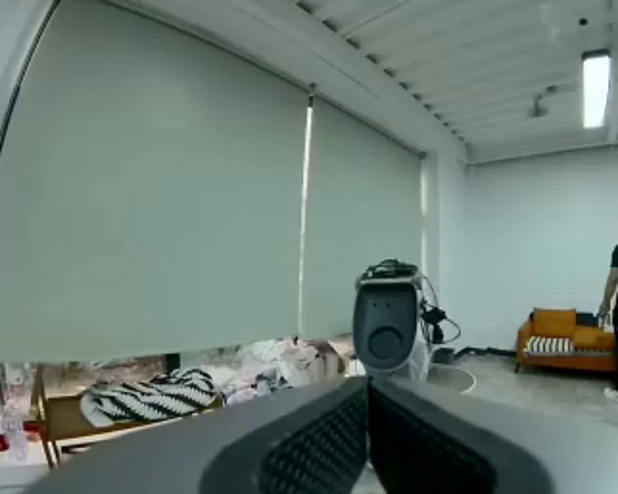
Relative to the camera, pixel 425,39 sits at a depth of 1.70 m.
Relative to the camera, pixel 561,102 sits at a depth of 1.95 m.
Relative to the camera, pixel 371,49 sits at a depth of 1.91 m.
Relative to the camera, pixel 561,173 sits at a depth of 2.61 m.
Relative to the camera, pixel 141,164 sits at a depth of 1.35 m.
Relative to the camera, pixel 515,125 sits at a depth of 2.60 m.
The distance between the lens and pixel 319,77 is 1.95 m.
